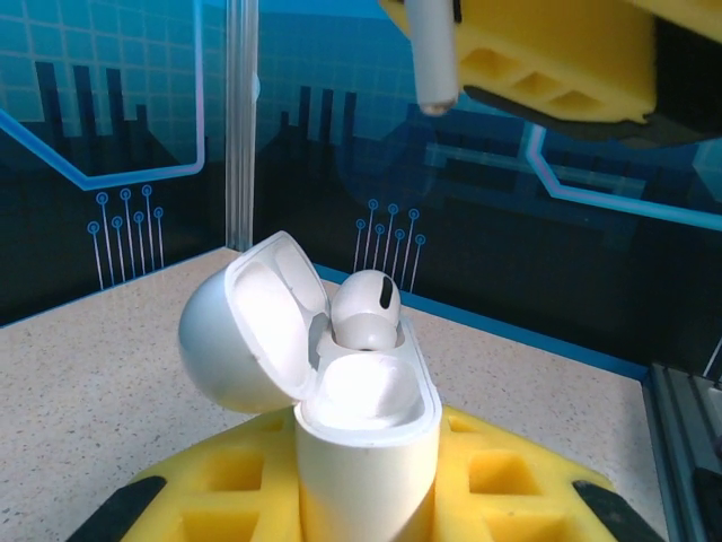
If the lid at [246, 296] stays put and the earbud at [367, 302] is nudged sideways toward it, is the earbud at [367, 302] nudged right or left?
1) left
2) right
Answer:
1
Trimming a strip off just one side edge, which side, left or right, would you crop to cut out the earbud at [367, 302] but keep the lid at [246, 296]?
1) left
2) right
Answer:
2
